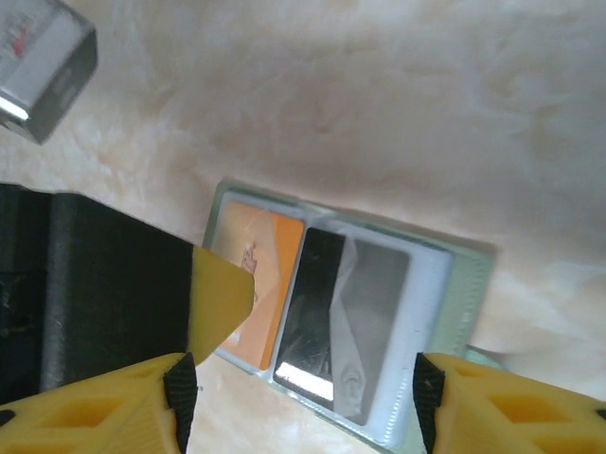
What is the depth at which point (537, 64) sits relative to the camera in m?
0.153

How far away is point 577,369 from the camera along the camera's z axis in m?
0.142

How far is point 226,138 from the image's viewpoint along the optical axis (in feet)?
0.776

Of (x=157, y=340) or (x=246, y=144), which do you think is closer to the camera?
(x=157, y=340)

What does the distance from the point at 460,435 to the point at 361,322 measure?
111 mm

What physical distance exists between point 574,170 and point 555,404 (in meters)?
0.115

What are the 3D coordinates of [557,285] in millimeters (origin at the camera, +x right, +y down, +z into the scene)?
(101, 21, 146)

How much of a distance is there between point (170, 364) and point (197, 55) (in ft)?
0.761

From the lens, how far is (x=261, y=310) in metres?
0.207

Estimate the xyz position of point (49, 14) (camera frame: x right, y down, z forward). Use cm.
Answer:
(-8.1, -7.0, 11.9)

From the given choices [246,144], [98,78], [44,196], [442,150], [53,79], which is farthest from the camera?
[98,78]

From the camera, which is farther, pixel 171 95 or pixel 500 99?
pixel 171 95

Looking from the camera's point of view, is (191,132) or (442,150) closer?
(442,150)

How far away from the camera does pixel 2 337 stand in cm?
8.8

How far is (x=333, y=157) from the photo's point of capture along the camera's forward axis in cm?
19.8

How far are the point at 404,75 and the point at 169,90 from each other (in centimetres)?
17.2

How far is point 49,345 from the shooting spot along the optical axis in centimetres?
8.8

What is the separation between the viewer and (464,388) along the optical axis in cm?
7.0

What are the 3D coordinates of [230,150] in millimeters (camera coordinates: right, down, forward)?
(-46, -51, 235)

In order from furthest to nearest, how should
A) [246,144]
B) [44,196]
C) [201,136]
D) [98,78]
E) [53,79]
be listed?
[98,78], [201,136], [246,144], [53,79], [44,196]

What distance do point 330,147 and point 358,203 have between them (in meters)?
0.035

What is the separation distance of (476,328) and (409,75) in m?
0.121

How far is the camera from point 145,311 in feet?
0.322
